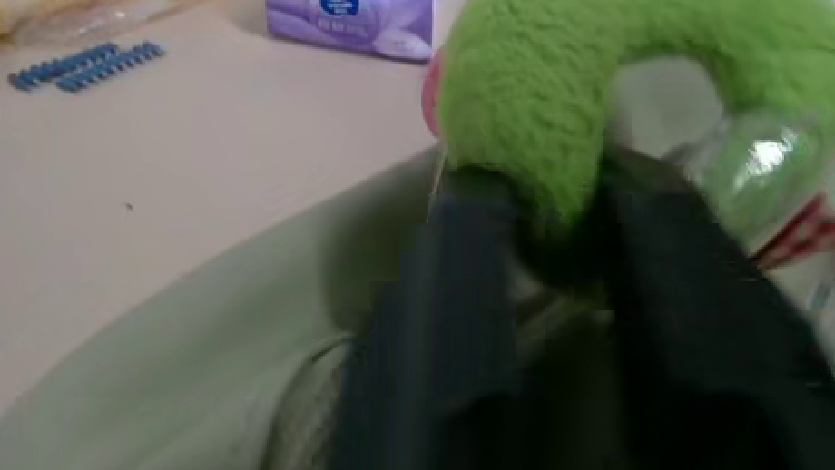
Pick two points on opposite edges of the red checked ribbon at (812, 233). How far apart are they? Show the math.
Real span ≈ 1.1 cm
Edge pixels: (780, 266), (833, 214)
Span in pixels = √((833 − 780)² + (266 − 214)²) = 74 px
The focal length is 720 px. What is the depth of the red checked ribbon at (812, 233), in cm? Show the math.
Distance = focal length × real span ÷ span in pixels = 720 × 1.1 ÷ 74 = 10.7 cm
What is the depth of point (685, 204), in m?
0.077
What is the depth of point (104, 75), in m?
0.430
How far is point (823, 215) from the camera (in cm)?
10.7
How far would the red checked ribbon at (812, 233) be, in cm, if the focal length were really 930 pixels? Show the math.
Distance = focal length × real span ÷ span in pixels = 930 × 1.1 ÷ 74 = 13.8 cm
